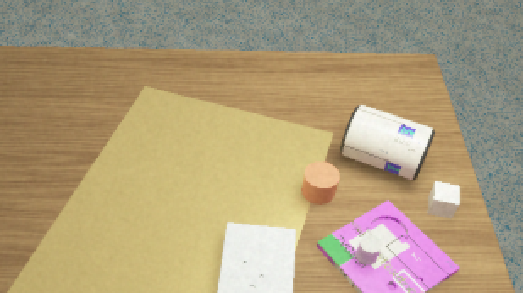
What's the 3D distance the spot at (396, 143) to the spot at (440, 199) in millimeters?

91

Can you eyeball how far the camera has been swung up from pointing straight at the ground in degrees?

44

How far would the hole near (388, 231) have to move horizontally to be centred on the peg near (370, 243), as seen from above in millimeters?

51

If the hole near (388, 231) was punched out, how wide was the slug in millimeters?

49

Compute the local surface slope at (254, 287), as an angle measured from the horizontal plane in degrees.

2

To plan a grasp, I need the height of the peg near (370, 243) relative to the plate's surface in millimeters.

28

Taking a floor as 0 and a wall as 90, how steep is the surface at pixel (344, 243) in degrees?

0

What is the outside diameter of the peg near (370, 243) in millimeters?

27

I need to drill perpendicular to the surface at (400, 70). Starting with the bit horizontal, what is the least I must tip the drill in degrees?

90

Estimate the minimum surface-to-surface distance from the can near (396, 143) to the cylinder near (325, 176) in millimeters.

36

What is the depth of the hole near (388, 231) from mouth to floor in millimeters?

7

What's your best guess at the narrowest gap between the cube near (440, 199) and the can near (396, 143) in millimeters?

23

